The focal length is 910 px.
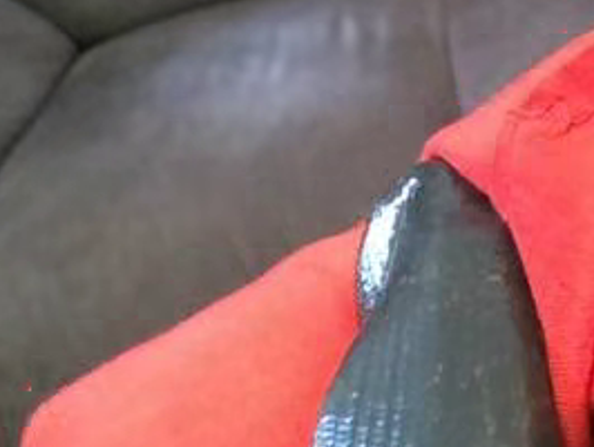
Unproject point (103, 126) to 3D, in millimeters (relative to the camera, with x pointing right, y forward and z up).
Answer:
(-188, 935, 99)

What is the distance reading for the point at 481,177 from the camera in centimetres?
7.3

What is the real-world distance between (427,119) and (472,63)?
7.9 cm

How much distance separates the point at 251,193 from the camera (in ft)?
2.554

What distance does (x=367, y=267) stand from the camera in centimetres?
7.6

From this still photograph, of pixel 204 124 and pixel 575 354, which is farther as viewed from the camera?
pixel 204 124

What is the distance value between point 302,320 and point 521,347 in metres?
0.047

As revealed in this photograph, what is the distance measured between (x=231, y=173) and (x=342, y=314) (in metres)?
0.706

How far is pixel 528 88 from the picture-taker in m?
0.078

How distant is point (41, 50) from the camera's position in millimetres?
1099

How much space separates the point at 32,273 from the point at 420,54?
15.35 inches

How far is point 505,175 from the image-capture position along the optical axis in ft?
0.233

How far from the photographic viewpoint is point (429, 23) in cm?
86.4

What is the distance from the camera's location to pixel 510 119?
76 mm

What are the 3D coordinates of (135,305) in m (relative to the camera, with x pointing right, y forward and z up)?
(-0.130, 0.789, -0.065)

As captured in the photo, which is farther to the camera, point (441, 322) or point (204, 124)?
point (204, 124)

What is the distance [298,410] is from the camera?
3.62 inches

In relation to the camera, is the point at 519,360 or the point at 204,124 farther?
the point at 204,124

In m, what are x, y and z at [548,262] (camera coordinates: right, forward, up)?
(0.018, 0.062, -0.003)
